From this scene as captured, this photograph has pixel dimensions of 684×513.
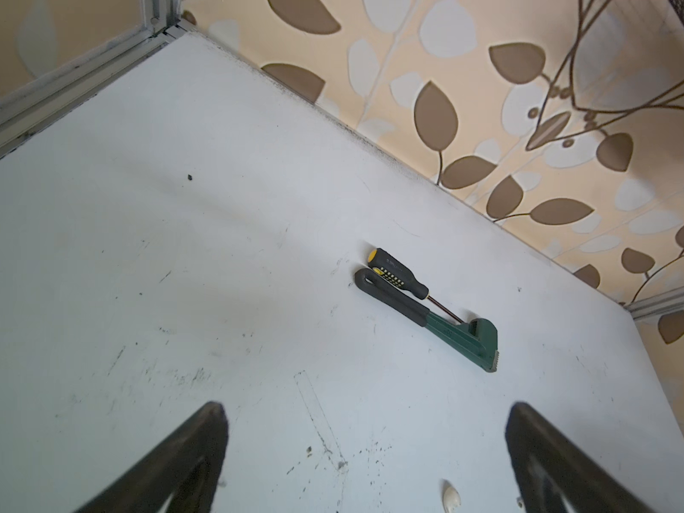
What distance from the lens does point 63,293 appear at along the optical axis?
230 mm

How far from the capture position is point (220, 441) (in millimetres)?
97

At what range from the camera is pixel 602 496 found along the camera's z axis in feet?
0.18

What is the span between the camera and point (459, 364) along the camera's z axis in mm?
357

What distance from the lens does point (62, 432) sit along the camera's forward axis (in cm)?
19.7

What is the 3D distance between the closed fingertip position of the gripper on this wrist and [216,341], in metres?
0.20

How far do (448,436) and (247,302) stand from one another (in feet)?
0.82

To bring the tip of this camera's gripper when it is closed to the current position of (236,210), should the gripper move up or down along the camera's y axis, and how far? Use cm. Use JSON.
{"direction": "up", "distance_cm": 9.7}

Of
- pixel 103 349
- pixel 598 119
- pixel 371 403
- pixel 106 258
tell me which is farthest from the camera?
pixel 598 119

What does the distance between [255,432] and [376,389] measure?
0.12m

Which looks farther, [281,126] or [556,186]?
[556,186]

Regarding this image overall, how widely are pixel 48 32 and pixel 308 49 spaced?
289 mm

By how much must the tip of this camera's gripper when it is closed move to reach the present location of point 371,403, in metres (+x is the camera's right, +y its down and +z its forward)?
(0.022, 0.088, 0.191)

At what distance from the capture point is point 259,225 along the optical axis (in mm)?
326

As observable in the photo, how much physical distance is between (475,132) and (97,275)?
0.53 metres

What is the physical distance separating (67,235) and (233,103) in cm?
24.1

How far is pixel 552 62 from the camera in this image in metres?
0.38

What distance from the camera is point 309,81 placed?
478 millimetres

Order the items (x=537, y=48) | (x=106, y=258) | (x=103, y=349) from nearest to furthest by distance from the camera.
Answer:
(x=103, y=349) < (x=106, y=258) < (x=537, y=48)

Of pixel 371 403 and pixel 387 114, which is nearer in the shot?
pixel 371 403

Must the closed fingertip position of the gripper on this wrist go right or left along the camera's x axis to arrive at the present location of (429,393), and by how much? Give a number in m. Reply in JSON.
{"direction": "right", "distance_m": 0.091}

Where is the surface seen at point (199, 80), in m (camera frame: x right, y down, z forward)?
(-0.182, -0.215, 0.390)

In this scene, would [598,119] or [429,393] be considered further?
[598,119]

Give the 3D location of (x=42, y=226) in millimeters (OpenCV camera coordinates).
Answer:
(-230, -22, 244)

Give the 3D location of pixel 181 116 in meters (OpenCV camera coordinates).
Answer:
(-0.184, -0.153, 0.351)

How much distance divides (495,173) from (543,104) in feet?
0.42

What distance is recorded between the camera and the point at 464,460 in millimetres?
299
